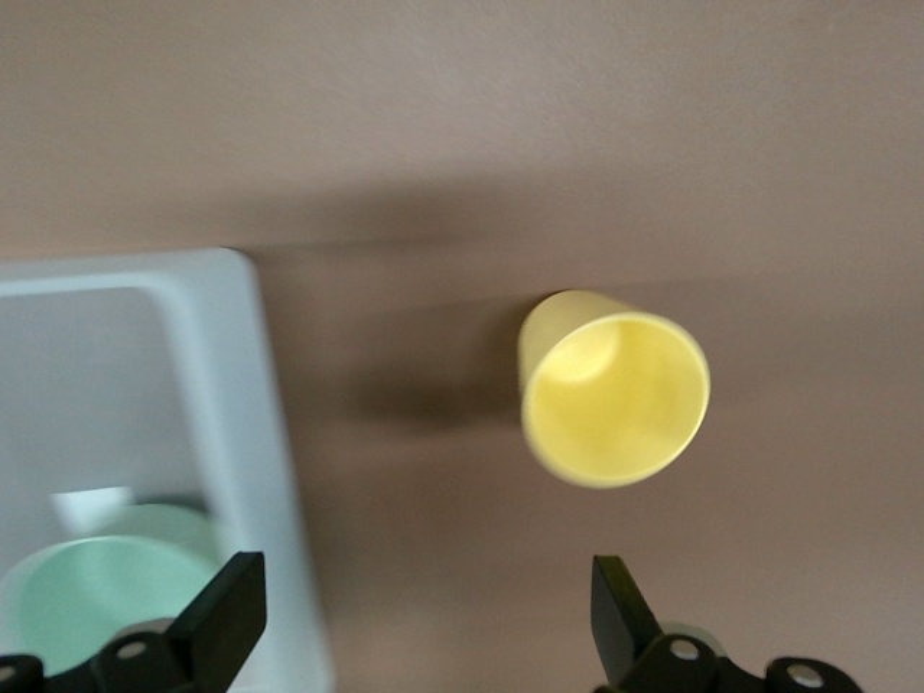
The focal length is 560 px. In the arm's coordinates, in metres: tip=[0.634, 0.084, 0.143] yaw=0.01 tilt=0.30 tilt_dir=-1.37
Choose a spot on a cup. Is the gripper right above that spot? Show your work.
Cup: at (614, 376)
Going straight down, the gripper lands at: (430, 362)
Error right in the picture ≈ 0.099 m
Error up in the picture ≈ -0.007 m
Picture right, in the arm's axes = (cos(yaw), sin(yaw)) = (cos(0.01), sin(0.01)) = (1.000, 0.010)
Picture up, in the arm's axes = (-sin(yaw), cos(yaw)) = (-0.010, 1.000)
Move = error right × picture right + error up × picture up = 0.099 × (1.000, 0.010) + (-0.007) × (-0.010, 1.000) = (0.099, -0.006) m
Target = tip + move = (0.634, 0.084) + (0.099, -0.006) = (0.733, 0.078) m
Distance to move = √(0.099² + (-0.006)²) = 0.099 m
Lined up (within 0.02 m)? 0.099 ≥ 0.02, so no
